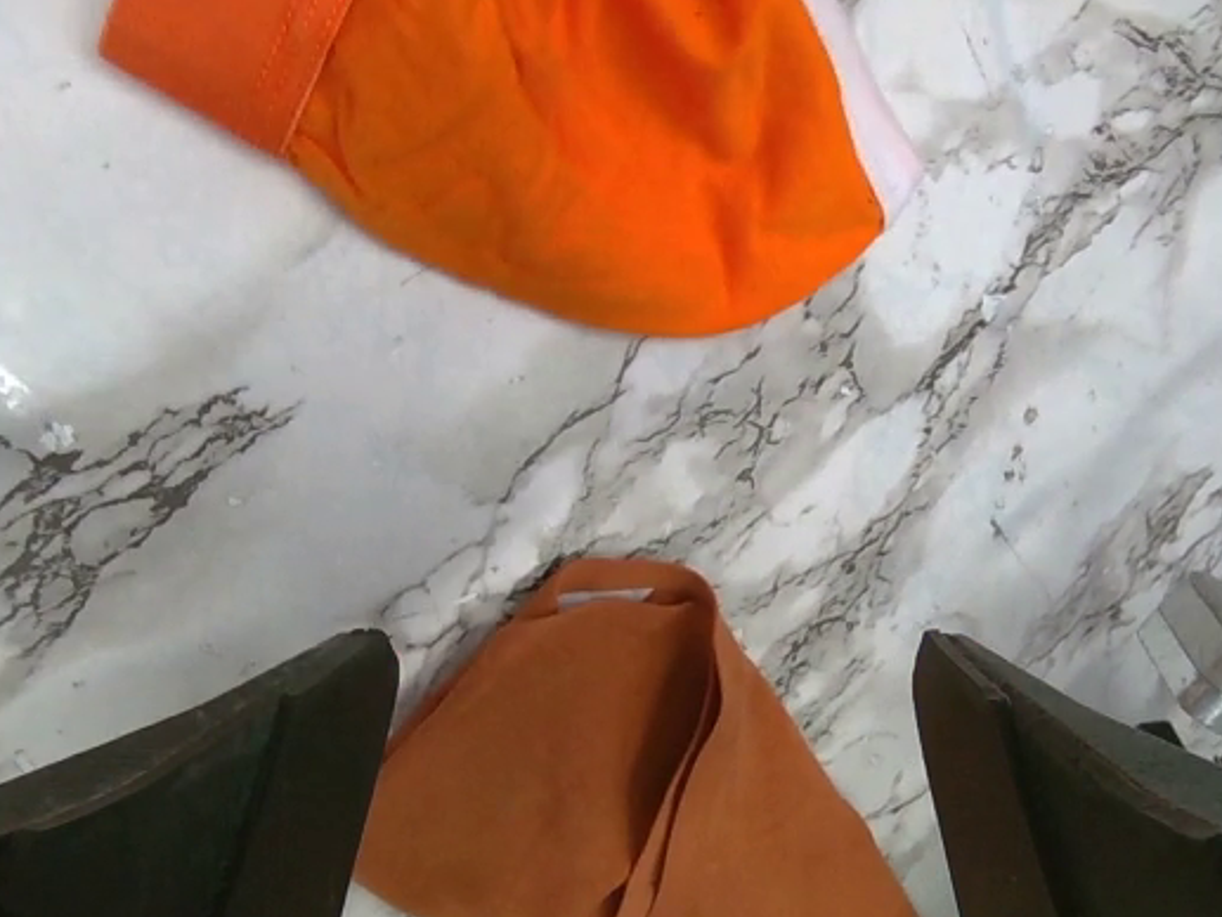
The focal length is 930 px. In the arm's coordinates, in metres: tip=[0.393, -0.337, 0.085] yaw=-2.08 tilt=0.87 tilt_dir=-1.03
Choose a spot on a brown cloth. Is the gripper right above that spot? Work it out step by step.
Brown cloth: pixel (608, 811)
Going straight down, the gripper lands at: (510, 584)
Offset right in the picture ≈ 0.021 m
Offset up in the picture ≈ -0.056 m
Picture right, in the arm's axes = (cos(yaw), sin(yaw)) = (cos(-2.08), sin(-2.08)) = (-0.487, -0.873)
Picture up, in the arm's axes = (-sin(yaw), cos(yaw)) = (0.873, -0.487)
Move = offset right * picture right + offset up * picture up = 0.021 * (-0.487, -0.873) + (-0.056) * (0.873, -0.487) = (-0.059, 0.009) m
New position = tip + move = (0.393, -0.337) + (-0.059, 0.009) = (0.334, -0.328) m
Distance to move = sqrt((-0.059)^2 + 0.009^2) = 0.060 m
Lined up (within 0.02 m)? 0.060 >= 0.02, so no
